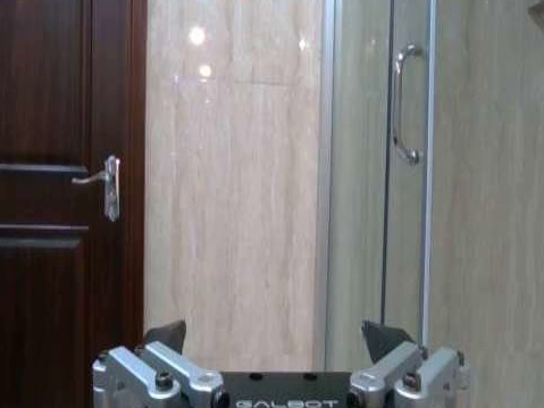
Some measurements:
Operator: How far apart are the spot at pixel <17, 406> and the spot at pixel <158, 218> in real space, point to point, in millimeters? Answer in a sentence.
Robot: Measured point to point, the spot at pixel <17, 406> and the spot at pixel <158, 218> are 640 millimeters apart.
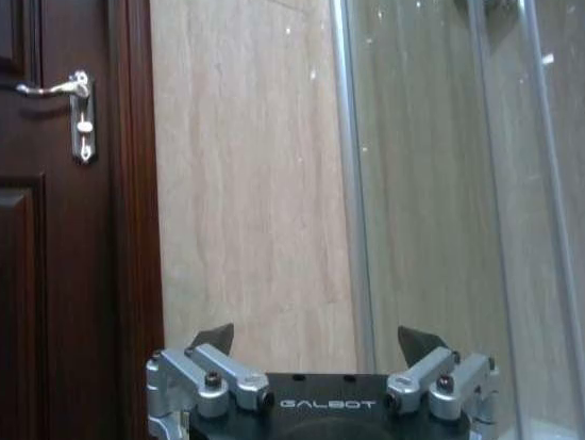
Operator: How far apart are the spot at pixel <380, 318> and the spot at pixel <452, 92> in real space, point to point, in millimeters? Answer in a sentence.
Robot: Measured point to point, the spot at pixel <380, 318> and the spot at pixel <452, 92> are 447 millimeters apart.
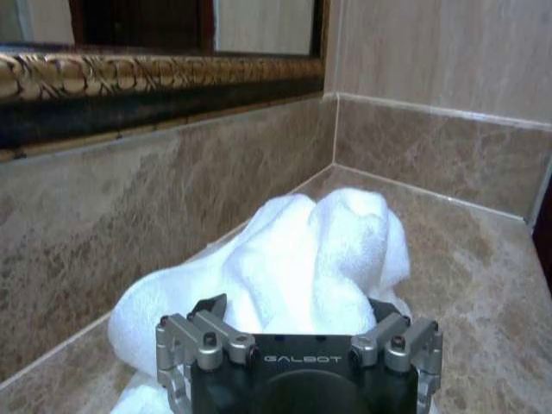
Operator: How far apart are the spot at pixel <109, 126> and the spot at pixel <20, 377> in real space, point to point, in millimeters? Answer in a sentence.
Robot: Measured point to point, the spot at pixel <109, 126> and the spot at pixel <20, 377> are 158 millimeters apart.
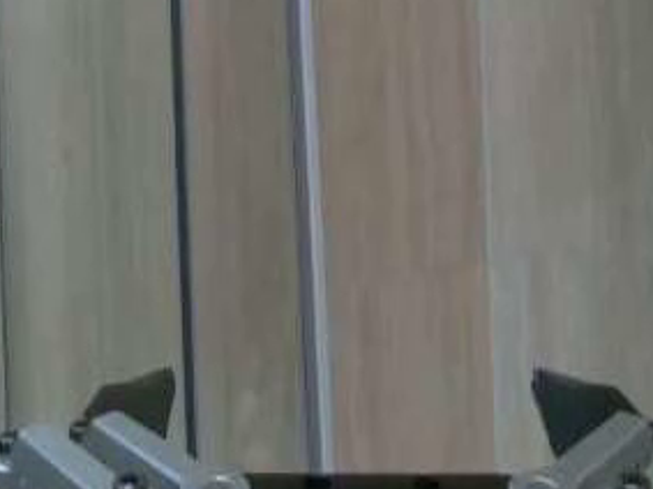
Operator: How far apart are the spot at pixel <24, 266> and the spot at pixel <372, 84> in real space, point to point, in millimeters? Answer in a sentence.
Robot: Measured point to point, the spot at pixel <24, 266> and the spot at pixel <372, 84> are 588 millimeters apart.
